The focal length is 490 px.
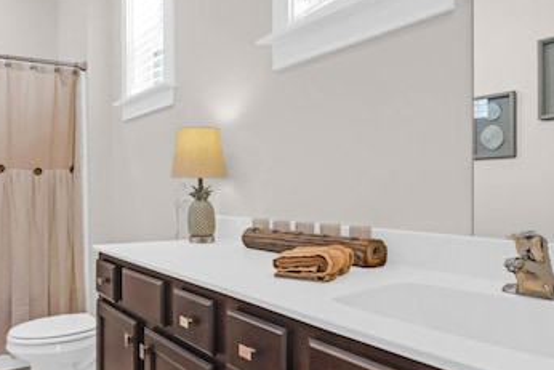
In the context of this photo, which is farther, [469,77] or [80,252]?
[80,252]

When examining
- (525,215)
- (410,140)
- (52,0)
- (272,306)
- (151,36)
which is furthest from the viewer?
(52,0)

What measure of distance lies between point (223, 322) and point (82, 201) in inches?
90.4

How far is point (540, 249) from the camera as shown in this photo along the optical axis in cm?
107

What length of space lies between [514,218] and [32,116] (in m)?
2.78

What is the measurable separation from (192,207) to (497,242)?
1155mm

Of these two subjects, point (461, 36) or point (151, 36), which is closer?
point (461, 36)

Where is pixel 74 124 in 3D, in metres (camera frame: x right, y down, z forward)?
(-1.37, -0.41, 3.11)

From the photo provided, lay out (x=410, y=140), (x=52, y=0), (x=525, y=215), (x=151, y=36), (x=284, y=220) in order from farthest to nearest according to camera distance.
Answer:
(x=52, y=0) > (x=151, y=36) > (x=284, y=220) > (x=410, y=140) > (x=525, y=215)

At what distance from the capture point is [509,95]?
4.05 ft

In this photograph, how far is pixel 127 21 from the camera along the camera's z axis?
9.61 feet

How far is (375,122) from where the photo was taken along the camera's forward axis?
4.99 ft

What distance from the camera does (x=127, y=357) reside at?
1.58 metres

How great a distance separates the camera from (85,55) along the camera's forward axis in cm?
310

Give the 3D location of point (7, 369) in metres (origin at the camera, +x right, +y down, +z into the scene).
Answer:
(-1.69, 1.16, 2.82)

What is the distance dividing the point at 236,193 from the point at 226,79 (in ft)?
1.64

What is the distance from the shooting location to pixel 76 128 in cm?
314

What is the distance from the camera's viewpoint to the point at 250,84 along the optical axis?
199cm

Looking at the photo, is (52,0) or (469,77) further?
(52,0)

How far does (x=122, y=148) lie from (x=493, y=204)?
2311 millimetres

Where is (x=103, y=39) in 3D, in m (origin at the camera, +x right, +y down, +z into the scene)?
(-1.16, -0.96, 3.09)

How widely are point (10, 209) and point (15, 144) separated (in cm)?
41

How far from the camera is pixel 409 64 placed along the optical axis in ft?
4.69
